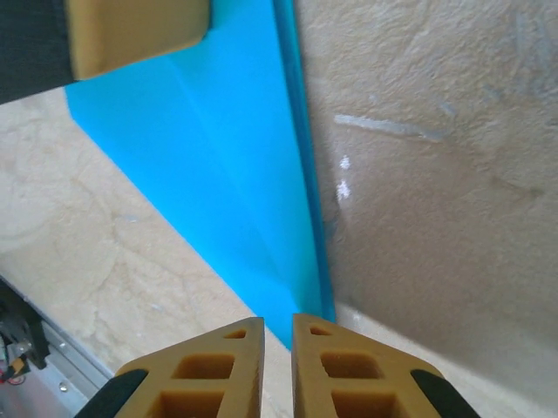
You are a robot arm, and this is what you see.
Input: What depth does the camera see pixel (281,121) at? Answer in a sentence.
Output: Pixel (281,121) has a depth from the camera of 88 millimetres.
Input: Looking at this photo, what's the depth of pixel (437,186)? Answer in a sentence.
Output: Pixel (437,186) is at a depth of 76 millimetres.
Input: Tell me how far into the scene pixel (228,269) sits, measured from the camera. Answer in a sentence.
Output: The range from the camera to pixel (228,269) is 125 millimetres.
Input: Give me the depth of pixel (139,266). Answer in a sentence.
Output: The distance from the camera to pixel (139,266) is 161 millimetres.
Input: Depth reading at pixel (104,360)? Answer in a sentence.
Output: The distance from the camera to pixel (104,360) comes out to 237 millimetres.
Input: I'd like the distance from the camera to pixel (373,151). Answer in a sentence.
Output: The image puts pixel (373,151) at a depth of 81 millimetres.
